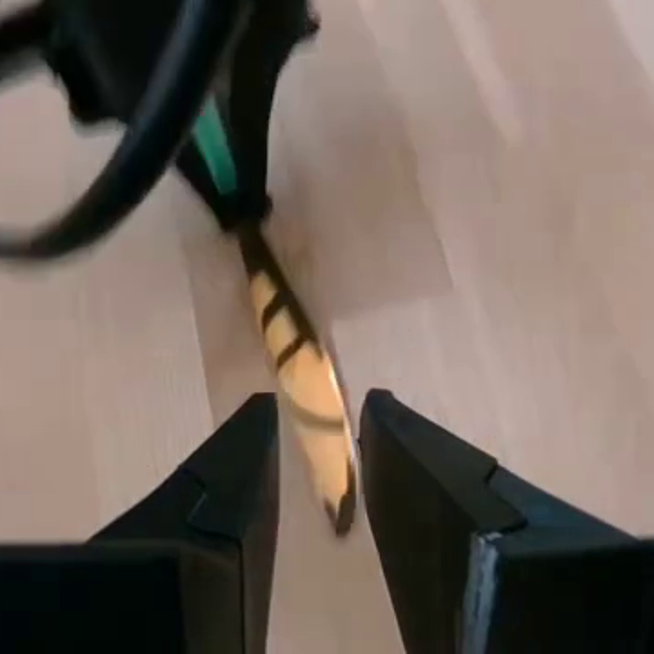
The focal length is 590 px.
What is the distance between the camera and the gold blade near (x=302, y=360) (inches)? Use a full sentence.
The camera is separated from the gold blade near (x=302, y=360) by 8.3 in.
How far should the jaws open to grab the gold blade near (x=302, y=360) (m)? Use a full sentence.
Edge to edge, the gold blade near (x=302, y=360) spans 0.019 m.
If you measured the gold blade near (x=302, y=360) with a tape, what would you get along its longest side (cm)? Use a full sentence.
In the real world, the longest dimension of the gold blade near (x=302, y=360) is about 11.2 cm.
